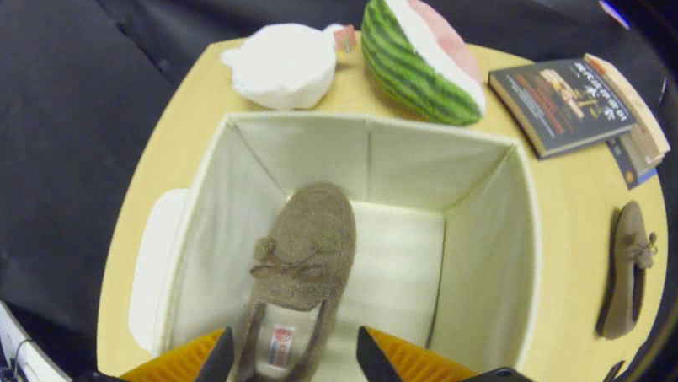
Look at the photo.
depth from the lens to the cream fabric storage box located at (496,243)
Along the camera's viewing axis, the cream fabric storage box located at (496,243) is 15.8cm out.
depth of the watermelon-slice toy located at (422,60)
Along the camera's viewing axis, the watermelon-slice toy located at (422,60) is 26.2cm out.
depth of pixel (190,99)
Along the camera's viewing axis, pixel (190,99) is 43.2cm out.
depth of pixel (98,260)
Along the camera's viewing axis, pixel (98,260) is 62.3cm out.
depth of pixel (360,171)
Along the camera's viewing axis, pixel (360,171) is 22.5cm out.
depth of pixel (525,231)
Along the camera's viewing axis, pixel (525,231) is 12.4cm out.
